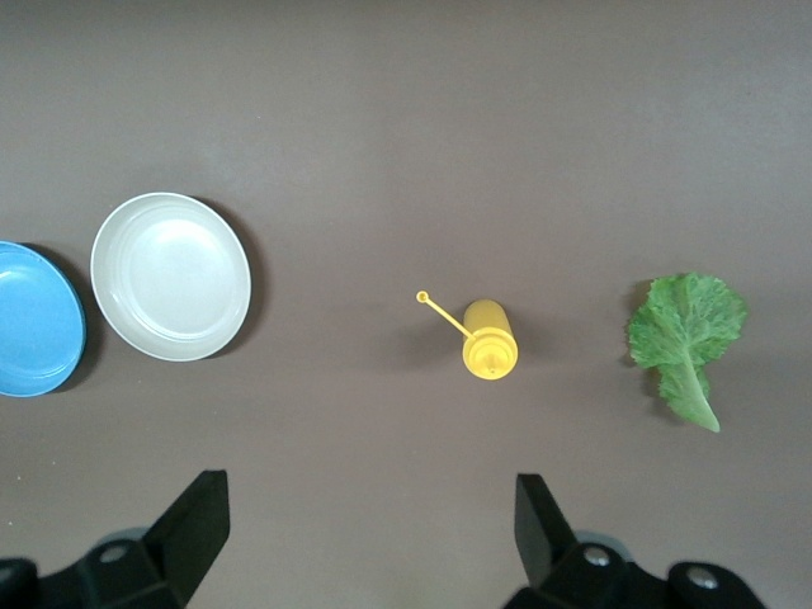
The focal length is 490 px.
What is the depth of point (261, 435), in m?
0.622
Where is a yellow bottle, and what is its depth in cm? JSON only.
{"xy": [489, 348], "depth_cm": 41.6}
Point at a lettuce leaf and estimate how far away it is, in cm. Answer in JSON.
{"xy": [692, 316], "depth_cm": 51.6}
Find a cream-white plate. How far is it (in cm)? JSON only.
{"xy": [170, 275], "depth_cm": 58.6}
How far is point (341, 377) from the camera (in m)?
0.594
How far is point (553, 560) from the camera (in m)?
0.112
